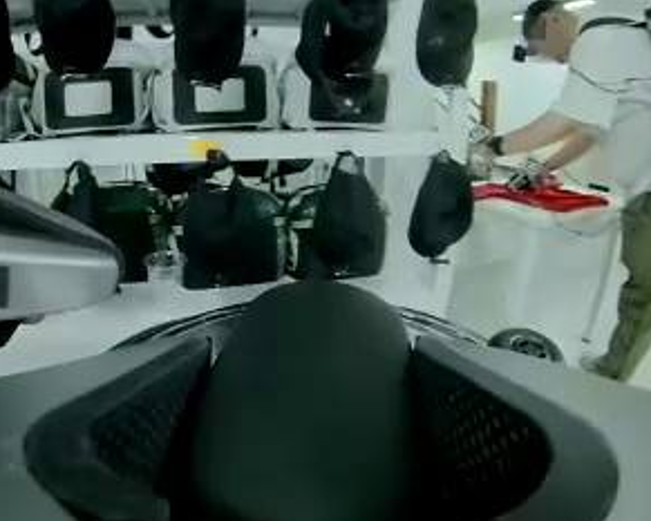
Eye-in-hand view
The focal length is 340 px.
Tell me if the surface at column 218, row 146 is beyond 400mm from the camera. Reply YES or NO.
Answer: YES
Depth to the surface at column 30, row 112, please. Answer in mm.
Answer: 603
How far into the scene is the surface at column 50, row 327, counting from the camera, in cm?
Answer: 65.4
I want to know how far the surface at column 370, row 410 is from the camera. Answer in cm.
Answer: 9.9
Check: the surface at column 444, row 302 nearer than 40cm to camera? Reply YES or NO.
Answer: NO
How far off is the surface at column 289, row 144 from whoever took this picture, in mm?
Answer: 632
